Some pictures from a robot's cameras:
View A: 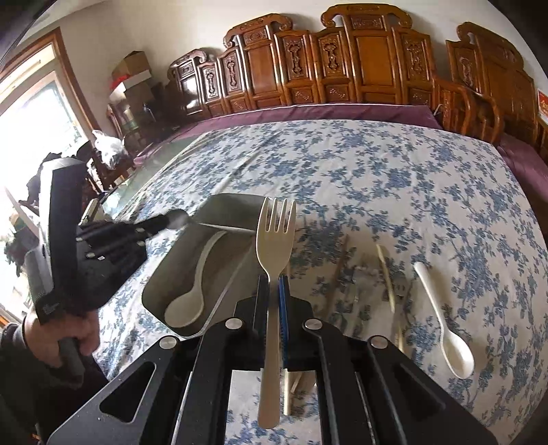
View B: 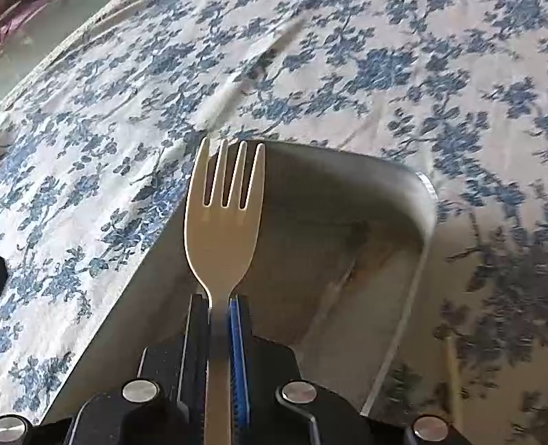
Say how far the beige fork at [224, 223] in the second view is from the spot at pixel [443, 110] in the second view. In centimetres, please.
approximately 21.2 cm
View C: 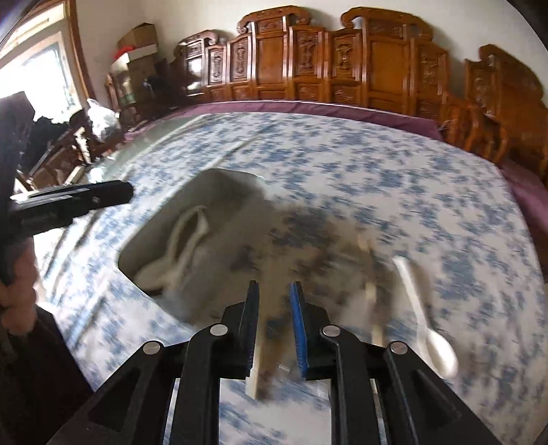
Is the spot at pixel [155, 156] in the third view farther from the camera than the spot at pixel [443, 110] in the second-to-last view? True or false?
true
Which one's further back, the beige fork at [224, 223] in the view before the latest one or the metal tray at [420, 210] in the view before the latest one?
the metal tray
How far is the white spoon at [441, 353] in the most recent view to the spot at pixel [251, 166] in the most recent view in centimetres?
approximately 42.8 cm
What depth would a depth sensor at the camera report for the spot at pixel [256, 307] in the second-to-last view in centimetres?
approximately 22.8 cm
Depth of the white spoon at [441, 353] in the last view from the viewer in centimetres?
approximately 14.6 cm
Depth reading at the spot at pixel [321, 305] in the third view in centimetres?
approximately 21.5 cm
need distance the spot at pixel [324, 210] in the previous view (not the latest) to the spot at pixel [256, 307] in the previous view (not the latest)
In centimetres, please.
approximately 6.8 cm
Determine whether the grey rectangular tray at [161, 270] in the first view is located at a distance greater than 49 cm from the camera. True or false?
false
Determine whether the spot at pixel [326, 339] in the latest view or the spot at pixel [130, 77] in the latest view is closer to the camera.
the spot at pixel [326, 339] in the latest view
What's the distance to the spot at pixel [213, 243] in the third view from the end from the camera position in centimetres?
approximately 31.3 cm
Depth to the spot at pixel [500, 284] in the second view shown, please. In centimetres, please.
approximately 20.2 cm
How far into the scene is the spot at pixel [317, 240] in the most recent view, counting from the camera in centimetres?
approximately 27.8 cm
